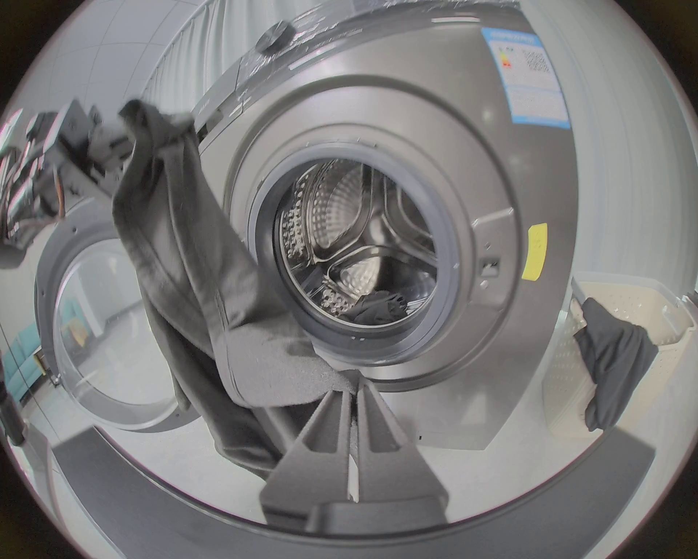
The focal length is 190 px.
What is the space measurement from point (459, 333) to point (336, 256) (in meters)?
0.431

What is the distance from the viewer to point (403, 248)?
1.593ft

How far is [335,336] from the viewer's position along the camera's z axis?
356 millimetres

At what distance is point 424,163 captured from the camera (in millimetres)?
158

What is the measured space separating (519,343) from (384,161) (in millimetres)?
260

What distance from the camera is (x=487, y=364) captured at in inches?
7.95

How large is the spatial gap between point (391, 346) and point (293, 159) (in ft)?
0.938

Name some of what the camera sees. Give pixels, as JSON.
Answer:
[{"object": "garment", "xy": [210, 306]}]

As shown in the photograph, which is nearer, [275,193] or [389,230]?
[275,193]

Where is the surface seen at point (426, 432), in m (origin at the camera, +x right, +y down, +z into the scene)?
(0.161, 0.321, 0.311)

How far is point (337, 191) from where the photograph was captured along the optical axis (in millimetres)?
499

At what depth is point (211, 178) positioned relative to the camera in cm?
27.0

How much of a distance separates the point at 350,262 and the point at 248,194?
0.361 m

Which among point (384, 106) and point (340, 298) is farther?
point (340, 298)

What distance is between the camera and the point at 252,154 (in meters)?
0.229

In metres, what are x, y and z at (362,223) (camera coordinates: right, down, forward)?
(0.037, -0.153, 0.495)

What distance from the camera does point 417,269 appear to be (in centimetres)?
50.6

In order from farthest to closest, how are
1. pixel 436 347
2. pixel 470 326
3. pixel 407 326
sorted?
pixel 407 326 > pixel 436 347 > pixel 470 326
